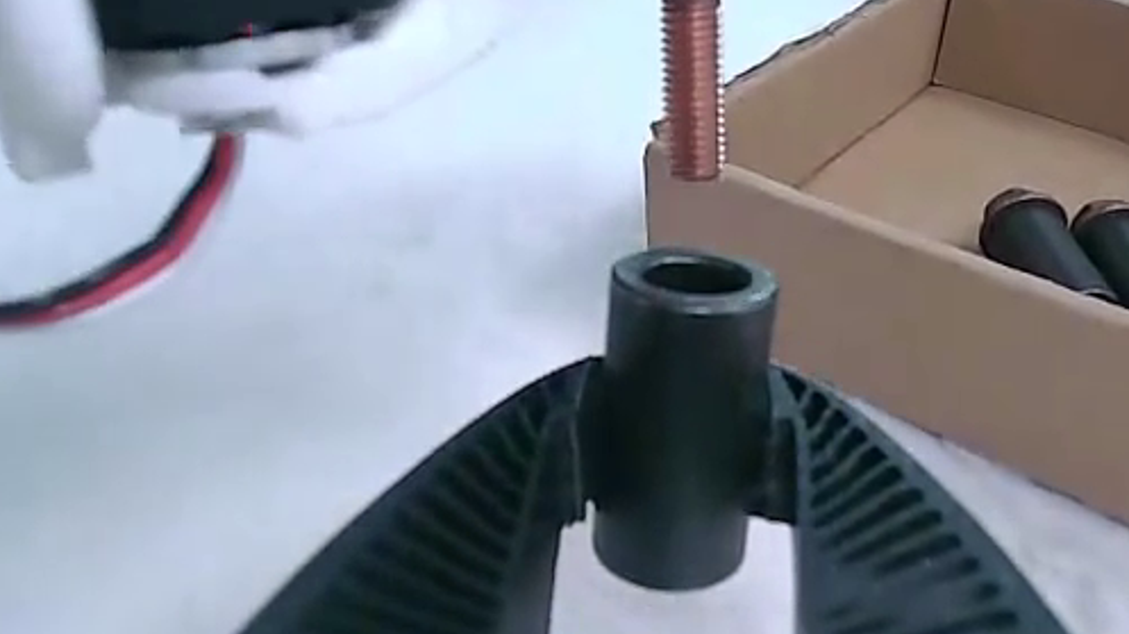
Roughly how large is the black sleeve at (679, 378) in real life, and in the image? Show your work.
Actual size ≈ 4.1 cm
Edges: (668, 590), (686, 250)
Apparent size = √((686 − 668)² + (590 − 250)²) = 340 px
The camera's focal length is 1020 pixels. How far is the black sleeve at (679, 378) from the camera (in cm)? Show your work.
Depth = focal length × actual size ÷ apparent size = 1020 × 4.1 ÷ 340 = 12.3 cm
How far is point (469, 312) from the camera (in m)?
0.23
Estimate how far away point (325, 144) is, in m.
0.29
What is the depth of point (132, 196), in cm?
26.3
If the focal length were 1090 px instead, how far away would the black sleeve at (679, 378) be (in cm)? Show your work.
Depth = focal length × actual size ÷ apparent size = 1090 × 4.1 ÷ 340 = 13.1 cm
